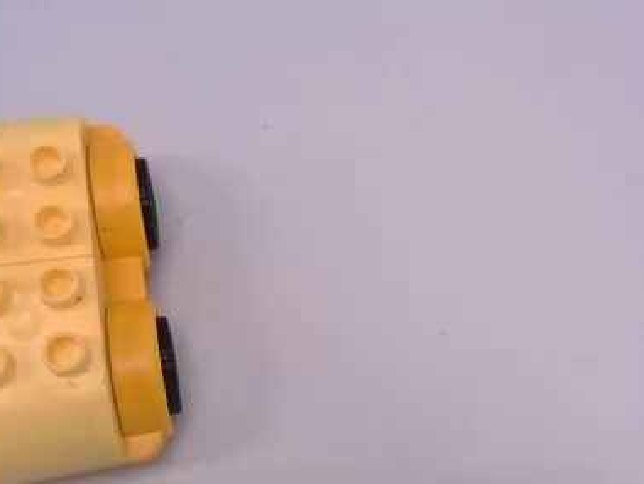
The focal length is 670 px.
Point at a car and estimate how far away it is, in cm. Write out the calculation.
Location: (32, 313)
Endpoints: (2, 122), (51, 479)
Size in pixels = sqrt((51 - 2)^2 + (479 - 122)^2) = 360 px
Actual size: about 8.7 cm
Depth = focal length * actual size / size in pixels = 670 * 8.7 / 360 = 16.2 cm
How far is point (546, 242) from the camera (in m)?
0.24
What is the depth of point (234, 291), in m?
0.20
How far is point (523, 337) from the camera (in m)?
0.22
